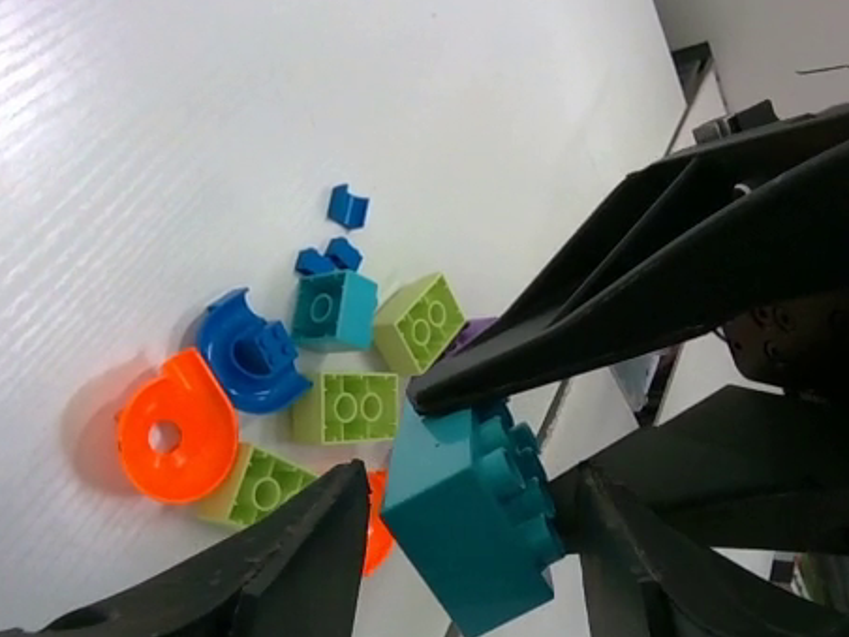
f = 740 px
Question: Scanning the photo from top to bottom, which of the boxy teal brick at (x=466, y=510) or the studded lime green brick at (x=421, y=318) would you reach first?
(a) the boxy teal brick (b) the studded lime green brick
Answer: b

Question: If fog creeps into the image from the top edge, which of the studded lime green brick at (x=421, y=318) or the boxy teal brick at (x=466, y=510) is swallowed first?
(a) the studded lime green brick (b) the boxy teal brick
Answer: a

